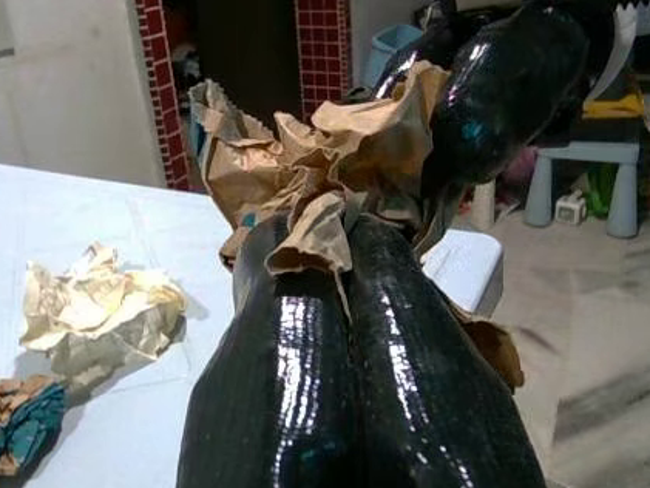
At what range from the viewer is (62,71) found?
38.56 inches

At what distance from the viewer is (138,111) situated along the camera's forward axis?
1140 mm

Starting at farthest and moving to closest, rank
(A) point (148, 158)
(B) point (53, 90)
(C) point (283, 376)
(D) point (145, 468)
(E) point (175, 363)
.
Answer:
(A) point (148, 158), (B) point (53, 90), (E) point (175, 363), (D) point (145, 468), (C) point (283, 376)

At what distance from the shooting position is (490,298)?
0.478 metres

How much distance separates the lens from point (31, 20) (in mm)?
917

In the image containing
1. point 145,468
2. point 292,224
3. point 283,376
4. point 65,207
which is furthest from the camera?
point 65,207

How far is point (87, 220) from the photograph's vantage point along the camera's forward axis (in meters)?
0.606

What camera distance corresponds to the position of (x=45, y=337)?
0.358 meters

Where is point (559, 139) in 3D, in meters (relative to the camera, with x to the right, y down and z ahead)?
(0.069, -0.031, 0.187)

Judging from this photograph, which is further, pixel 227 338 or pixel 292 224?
pixel 292 224

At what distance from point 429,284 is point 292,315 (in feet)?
0.062

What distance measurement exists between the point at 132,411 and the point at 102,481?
1.92 inches

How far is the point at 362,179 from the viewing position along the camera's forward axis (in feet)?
0.373

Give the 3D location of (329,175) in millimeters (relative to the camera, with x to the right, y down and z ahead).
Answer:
(1, -12, 109)

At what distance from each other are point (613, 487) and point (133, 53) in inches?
45.04

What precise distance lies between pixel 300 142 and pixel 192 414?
6.1 cm

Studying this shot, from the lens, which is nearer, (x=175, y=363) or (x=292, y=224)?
(x=292, y=224)

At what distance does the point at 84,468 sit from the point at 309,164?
272mm

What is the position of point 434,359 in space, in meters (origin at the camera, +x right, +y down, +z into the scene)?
(0.011, 0.012, 0.065)

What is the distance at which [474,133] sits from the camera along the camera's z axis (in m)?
0.127

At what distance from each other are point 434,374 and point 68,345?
1.106 feet

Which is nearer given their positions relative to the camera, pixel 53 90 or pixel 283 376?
pixel 283 376

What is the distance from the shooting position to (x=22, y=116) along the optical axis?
3.051ft
